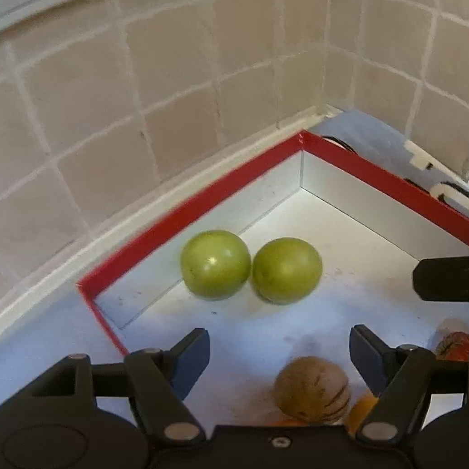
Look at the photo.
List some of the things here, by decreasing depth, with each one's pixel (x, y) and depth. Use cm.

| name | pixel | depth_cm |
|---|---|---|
| green round fruit | [285, 270] | 22.6 |
| green round fruit | [215, 264] | 22.1 |

